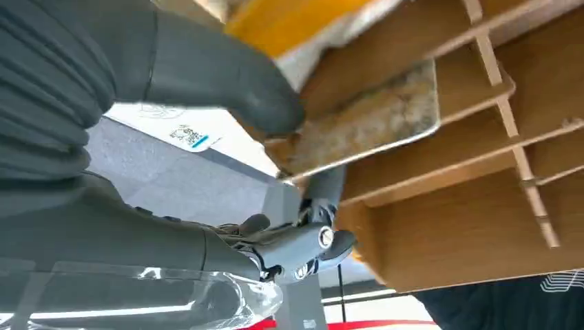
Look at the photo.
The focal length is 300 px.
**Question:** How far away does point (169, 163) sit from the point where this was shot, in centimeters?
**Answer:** 178

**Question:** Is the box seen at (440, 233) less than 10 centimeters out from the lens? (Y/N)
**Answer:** N

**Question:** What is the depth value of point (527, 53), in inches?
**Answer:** 5

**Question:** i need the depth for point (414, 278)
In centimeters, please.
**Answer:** 19

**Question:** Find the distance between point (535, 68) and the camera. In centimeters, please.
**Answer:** 12

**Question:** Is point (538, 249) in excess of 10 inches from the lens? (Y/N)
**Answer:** N

